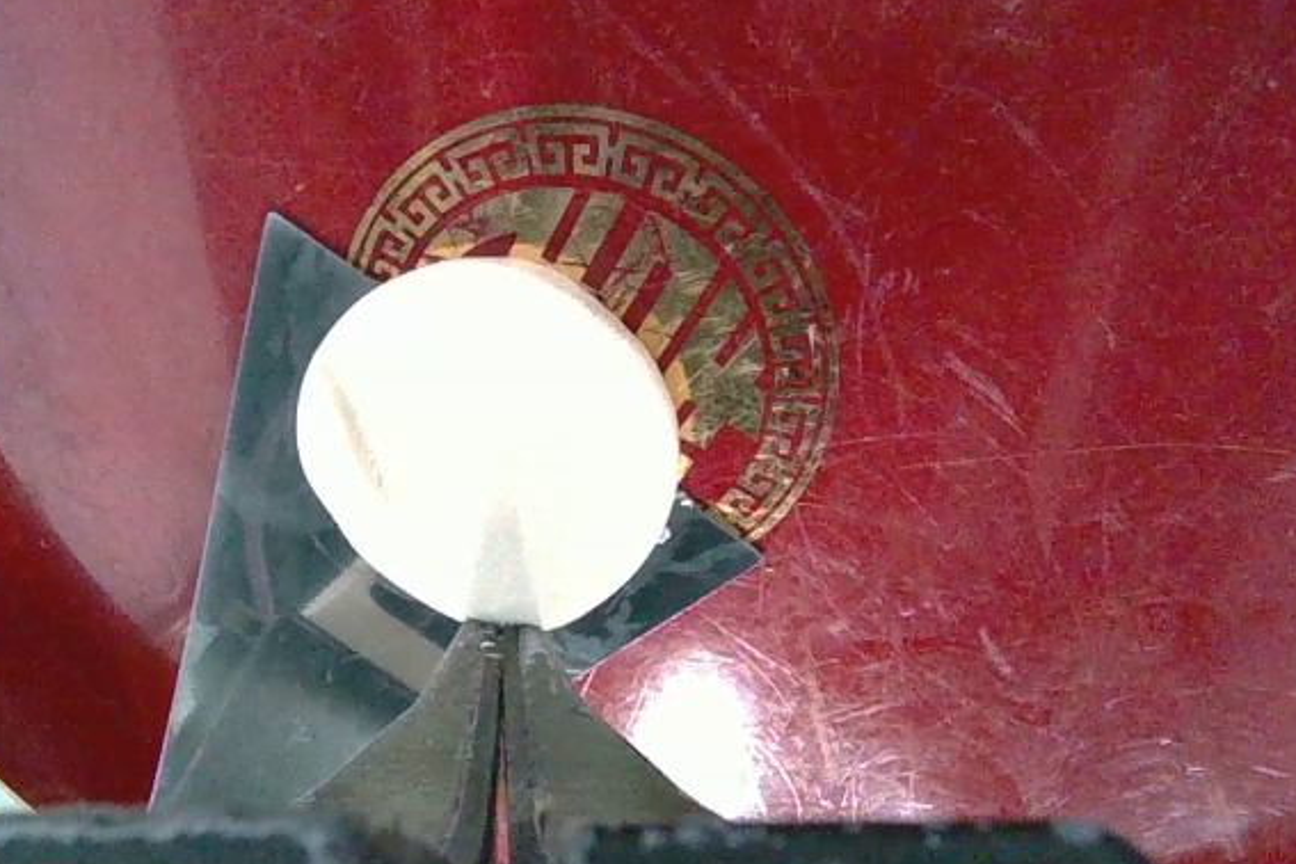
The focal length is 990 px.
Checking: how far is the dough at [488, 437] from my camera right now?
13.4 centimeters
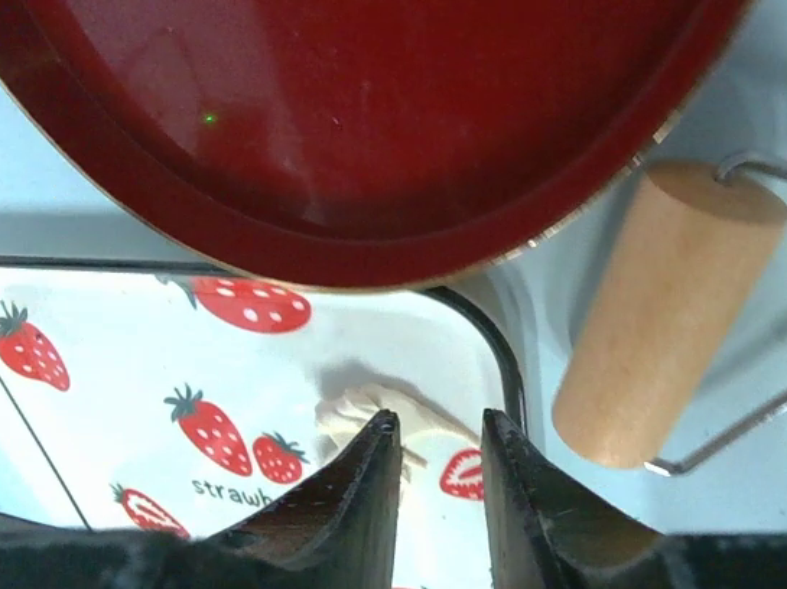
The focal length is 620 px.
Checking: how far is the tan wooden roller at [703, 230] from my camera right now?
15.8 centimeters
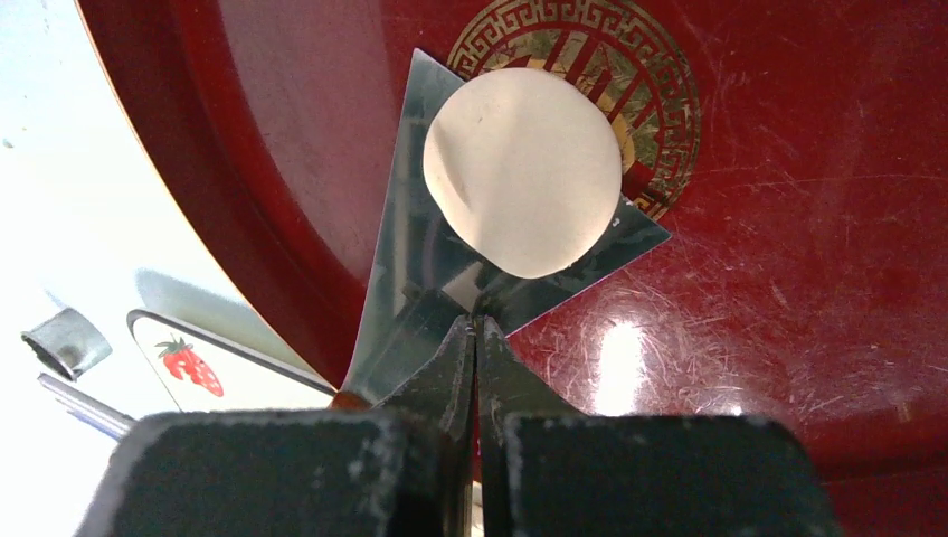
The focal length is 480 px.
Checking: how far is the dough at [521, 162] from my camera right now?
12.3 centimeters
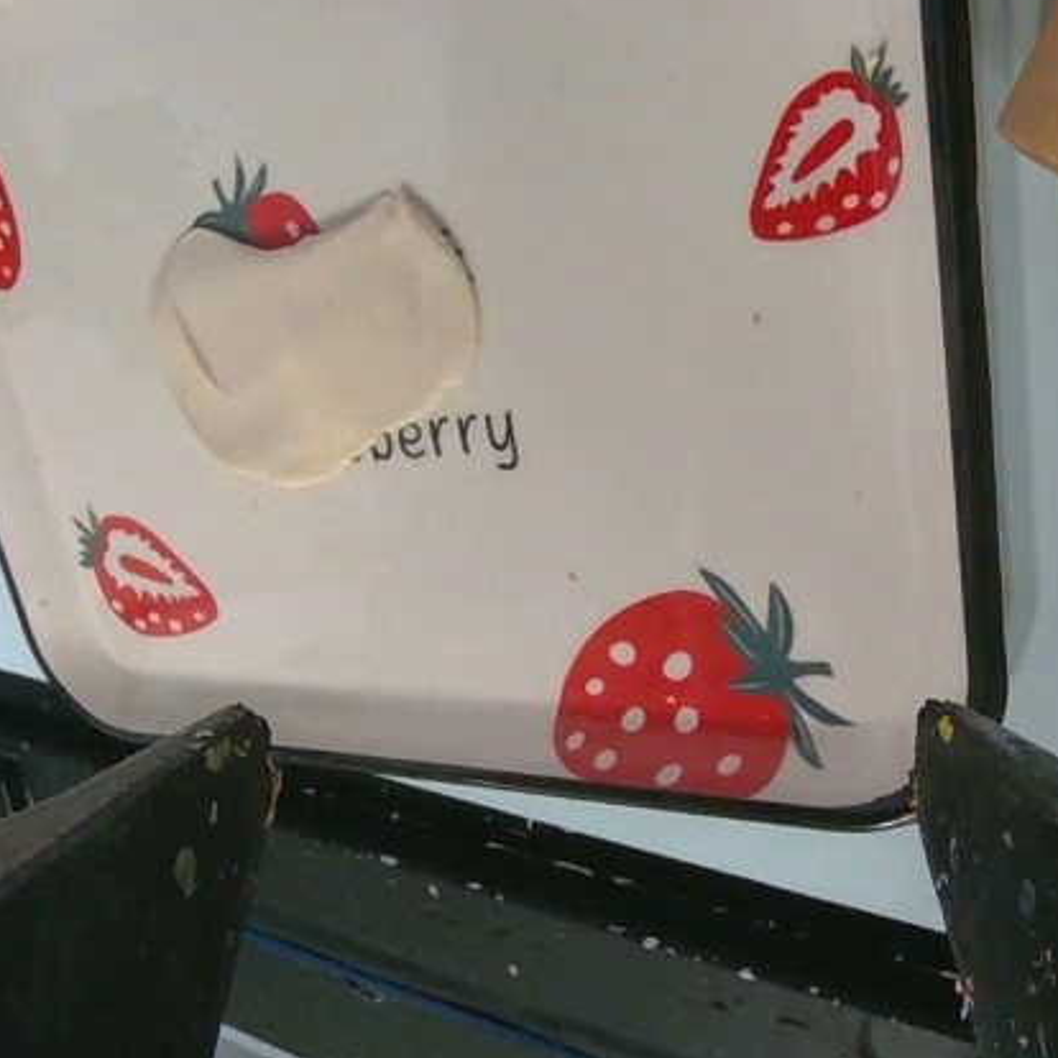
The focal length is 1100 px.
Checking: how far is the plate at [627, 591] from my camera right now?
29.6 centimeters
